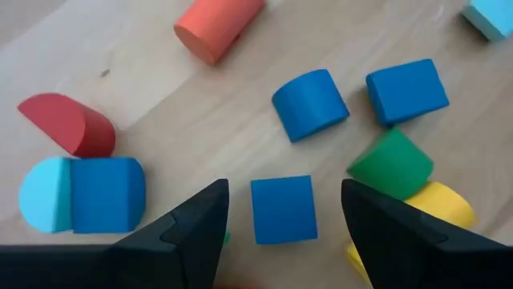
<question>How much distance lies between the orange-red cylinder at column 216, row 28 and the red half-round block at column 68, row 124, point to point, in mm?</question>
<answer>Approx. 90 millimeters</answer>
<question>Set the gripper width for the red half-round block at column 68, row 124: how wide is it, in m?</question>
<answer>Approx. 0.022 meters</answer>
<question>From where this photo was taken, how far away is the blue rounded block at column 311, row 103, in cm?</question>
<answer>Approx. 14.2 centimeters</answer>
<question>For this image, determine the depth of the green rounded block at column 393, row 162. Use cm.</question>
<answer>Approx. 13.8 centimeters</answer>
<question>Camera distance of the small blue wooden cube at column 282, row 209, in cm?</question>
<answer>Approx. 12.4 centimeters</answer>
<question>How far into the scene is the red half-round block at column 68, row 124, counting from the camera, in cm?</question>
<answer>Approx. 12.7 centimeters</answer>
